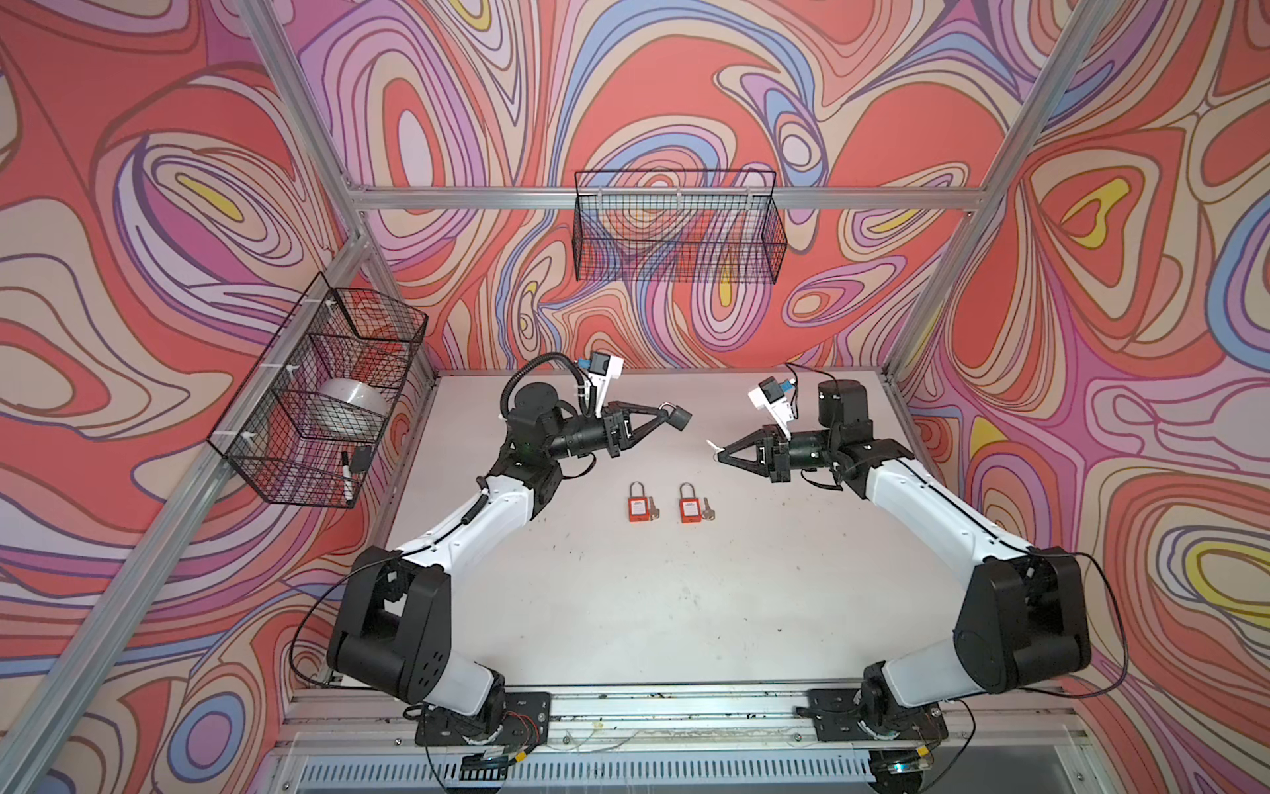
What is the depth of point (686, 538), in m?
0.949
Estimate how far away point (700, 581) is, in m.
0.894
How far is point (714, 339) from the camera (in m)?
1.222
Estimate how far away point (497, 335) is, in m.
1.191
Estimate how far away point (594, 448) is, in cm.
70.3
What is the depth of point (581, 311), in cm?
114.7
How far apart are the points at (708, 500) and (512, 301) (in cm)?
63.3
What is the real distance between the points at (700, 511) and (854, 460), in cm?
39.0
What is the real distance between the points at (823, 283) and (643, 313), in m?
0.420
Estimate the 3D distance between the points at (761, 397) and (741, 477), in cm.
12.6
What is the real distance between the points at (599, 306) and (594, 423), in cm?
52.2
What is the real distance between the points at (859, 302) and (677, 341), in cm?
44.1
